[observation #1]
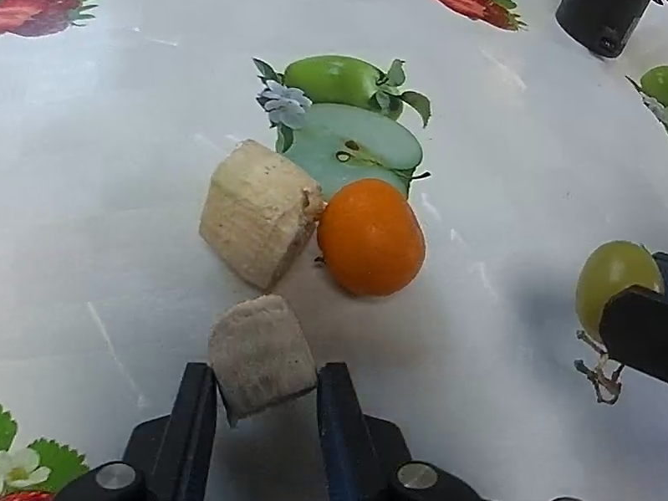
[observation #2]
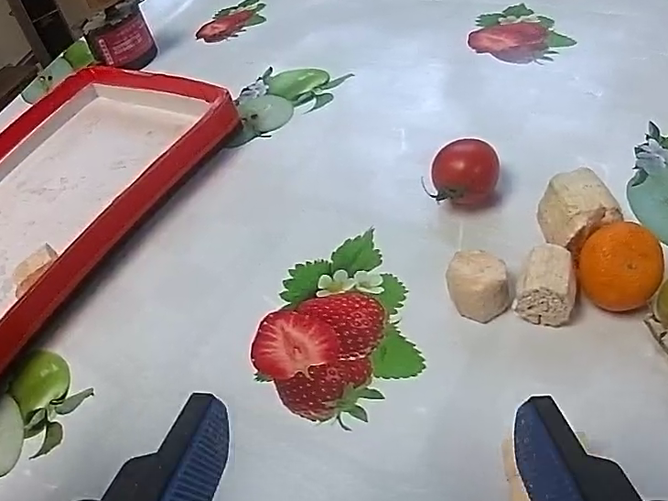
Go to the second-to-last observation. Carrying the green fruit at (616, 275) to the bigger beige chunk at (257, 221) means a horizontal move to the left in the frame.
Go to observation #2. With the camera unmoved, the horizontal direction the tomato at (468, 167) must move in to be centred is left.
